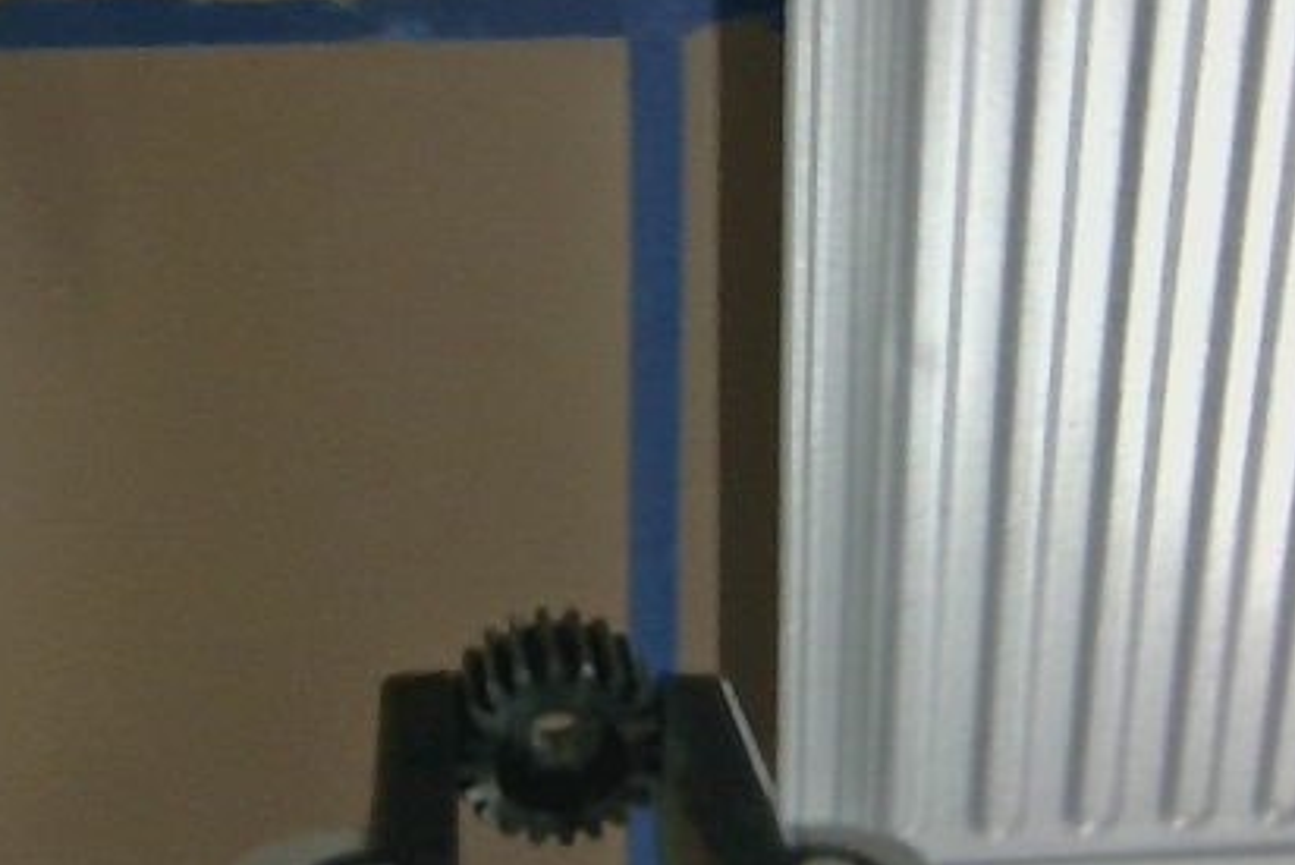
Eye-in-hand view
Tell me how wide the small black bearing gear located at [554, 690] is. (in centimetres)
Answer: Around 1.8 centimetres.
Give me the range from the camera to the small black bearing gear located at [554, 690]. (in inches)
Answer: Around 5.9 inches.
